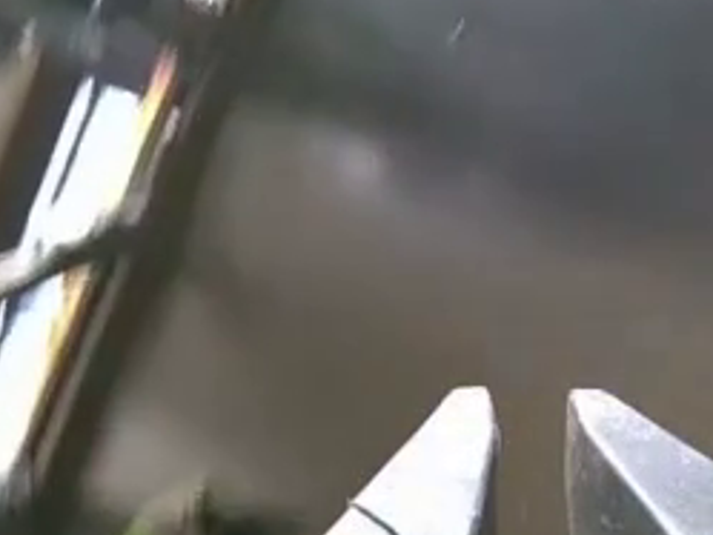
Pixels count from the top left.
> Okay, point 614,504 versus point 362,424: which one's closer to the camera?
point 614,504
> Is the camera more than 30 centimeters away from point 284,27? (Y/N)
Y
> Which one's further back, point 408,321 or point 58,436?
point 58,436
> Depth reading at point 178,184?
62.3 centimeters
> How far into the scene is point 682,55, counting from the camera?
28.9 centimeters
